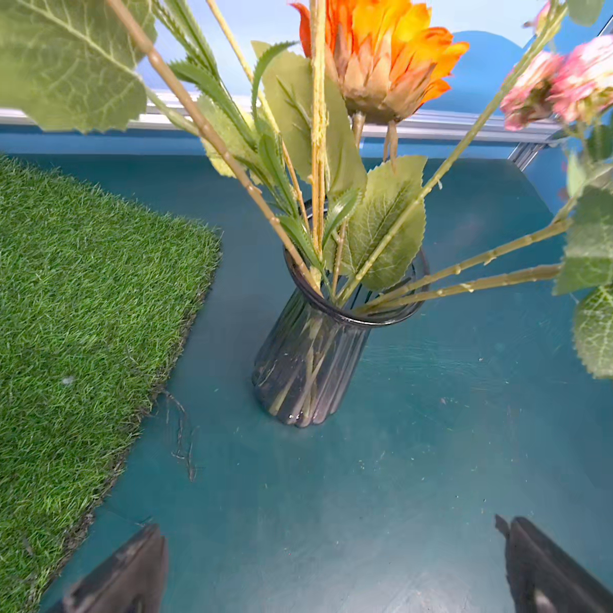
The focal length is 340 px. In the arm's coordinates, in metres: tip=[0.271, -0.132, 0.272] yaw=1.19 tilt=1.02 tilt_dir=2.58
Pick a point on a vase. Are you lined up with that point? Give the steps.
Vase: pixel (307, 358)
Spot straight below the gripper: (252, 541)
Gap right in the image: about 0.020 m
Gap up in the image: about 0.117 m
Image right, in the arm's axes = (cos(yaw), sin(yaw)) = (cos(1.19), sin(1.19)) = (0.372, 0.928)
Image up, in the arm's axes = (-sin(yaw), cos(yaw)) = (-0.928, 0.372)
Move = gap right * image right + gap up * image up = 0.020 * (0.372, 0.928) + 0.117 * (-0.928, 0.372) = (-0.101, 0.062) m
New position = tip + move = (0.271, -0.132) + (-0.101, 0.062) = (0.170, -0.070) m
Length of the move = sqrt((-0.101)^2 + 0.062^2) = 0.119 m
Lined up (within 0.02 m)? 0.119 >= 0.02, so no
